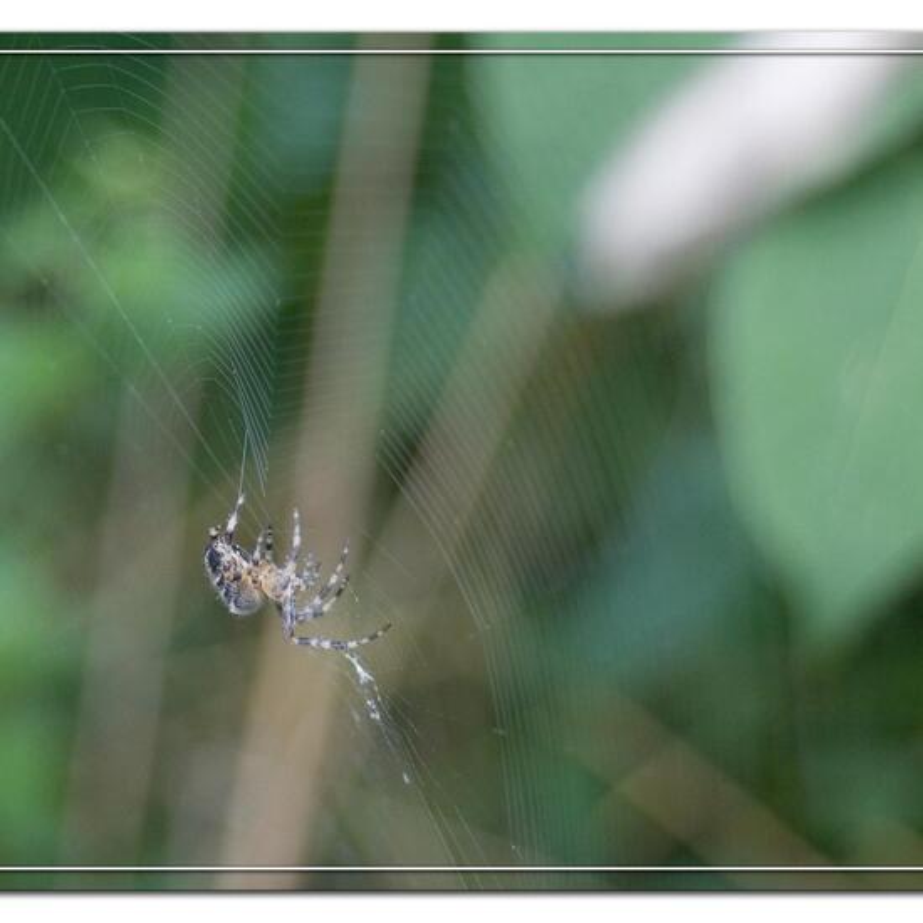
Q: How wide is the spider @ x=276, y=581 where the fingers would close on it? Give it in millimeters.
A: 11 millimeters
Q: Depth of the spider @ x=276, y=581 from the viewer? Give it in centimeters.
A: 16.8 centimeters
